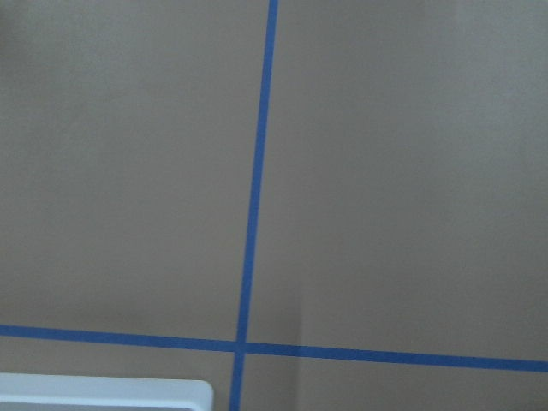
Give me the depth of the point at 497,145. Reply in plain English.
That's 42.9 cm.
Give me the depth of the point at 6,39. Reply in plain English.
That's 43.5 cm.
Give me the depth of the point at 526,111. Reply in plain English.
That's 43.7 cm.
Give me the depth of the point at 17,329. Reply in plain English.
That's 37.6 cm.
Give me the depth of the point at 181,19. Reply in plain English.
That's 44.7 cm.
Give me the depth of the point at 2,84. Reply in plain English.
That's 42.5 cm.
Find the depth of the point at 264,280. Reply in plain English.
Roughly 39.4 cm from the viewpoint.
